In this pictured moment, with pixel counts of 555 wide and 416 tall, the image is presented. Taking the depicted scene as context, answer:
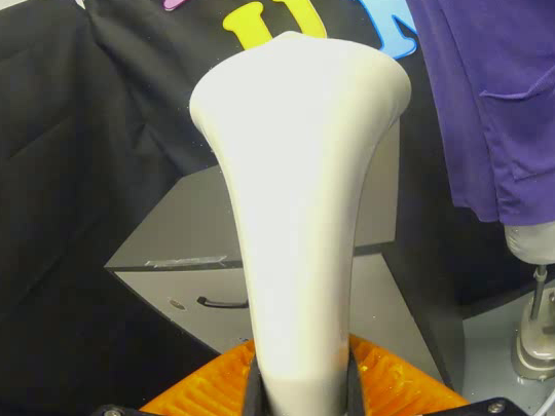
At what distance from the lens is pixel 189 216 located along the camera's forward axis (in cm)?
57.1

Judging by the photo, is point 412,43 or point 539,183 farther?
point 412,43

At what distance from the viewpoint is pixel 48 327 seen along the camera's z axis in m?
0.83

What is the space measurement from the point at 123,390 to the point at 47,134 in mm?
1062

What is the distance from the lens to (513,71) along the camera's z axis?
29.3cm

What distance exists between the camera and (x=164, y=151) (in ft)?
3.86

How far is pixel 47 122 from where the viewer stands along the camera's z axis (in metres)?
0.88

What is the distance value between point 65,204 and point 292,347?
1.08 metres

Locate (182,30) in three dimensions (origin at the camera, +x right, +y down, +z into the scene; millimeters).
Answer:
(-327, -669, 940)

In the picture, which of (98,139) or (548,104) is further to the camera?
(98,139)

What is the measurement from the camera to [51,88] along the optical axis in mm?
885

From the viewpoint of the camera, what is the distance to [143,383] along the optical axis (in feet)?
3.44

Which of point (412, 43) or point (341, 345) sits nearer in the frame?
point (341, 345)

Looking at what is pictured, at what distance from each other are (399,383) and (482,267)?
41.45 inches

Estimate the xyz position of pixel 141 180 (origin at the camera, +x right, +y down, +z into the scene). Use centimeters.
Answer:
(-48.3, -10.8, 112.1)

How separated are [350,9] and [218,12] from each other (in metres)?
0.42

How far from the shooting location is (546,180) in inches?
12.72

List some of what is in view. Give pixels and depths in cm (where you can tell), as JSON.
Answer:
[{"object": "grey cabinet", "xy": [208, 264]}, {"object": "purple jacket", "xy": [547, 48], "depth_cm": 25.2}]
